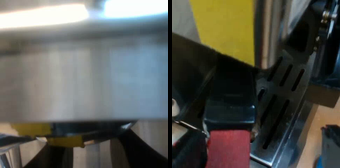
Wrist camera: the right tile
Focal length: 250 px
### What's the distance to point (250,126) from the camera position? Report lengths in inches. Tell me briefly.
Somewhere near 4.7 inches.

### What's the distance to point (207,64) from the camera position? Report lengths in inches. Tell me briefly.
Somewhere near 11.5 inches.

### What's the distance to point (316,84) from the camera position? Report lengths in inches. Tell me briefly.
Somewhere near 5.6 inches.

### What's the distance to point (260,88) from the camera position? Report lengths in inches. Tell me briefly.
Somewhere near 11.7 inches.

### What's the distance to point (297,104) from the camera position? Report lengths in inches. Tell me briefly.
Somewhere near 11.3 inches.

